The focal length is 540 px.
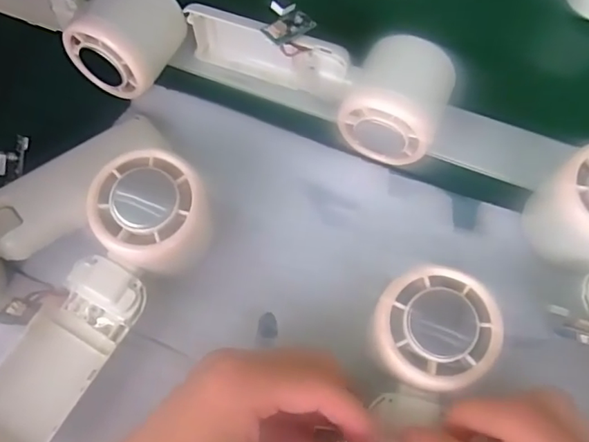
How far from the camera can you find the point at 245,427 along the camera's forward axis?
0.696 ft

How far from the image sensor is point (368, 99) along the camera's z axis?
12.04 inches

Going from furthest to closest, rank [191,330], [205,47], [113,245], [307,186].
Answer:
[205,47] → [307,186] → [191,330] → [113,245]

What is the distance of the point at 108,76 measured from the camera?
328 mm

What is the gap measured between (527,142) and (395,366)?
0.573 feet

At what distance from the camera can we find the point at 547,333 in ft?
0.961

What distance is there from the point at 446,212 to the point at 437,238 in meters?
0.018

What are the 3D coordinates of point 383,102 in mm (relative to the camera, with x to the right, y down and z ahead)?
(50, -66, 304)

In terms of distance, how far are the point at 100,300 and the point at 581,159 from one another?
9.79 inches

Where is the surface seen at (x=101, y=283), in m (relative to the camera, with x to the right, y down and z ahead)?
(-0.095, 0.031, 0.265)

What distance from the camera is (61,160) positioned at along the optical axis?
300 mm

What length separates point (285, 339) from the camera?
0.965 ft

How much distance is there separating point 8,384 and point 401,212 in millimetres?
226

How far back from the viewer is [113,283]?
26.5 centimetres

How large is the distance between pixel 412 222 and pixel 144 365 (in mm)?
168

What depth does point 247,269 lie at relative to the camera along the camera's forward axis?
0.301 meters

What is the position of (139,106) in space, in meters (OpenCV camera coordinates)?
(-0.097, -0.072, 0.342)

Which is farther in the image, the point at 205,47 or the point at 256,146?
the point at 205,47

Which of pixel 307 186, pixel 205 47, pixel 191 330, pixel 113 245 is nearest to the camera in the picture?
pixel 113 245

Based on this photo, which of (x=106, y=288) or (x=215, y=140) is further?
(x=215, y=140)

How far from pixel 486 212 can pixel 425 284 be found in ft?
0.306

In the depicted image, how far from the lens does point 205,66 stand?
36.1 centimetres
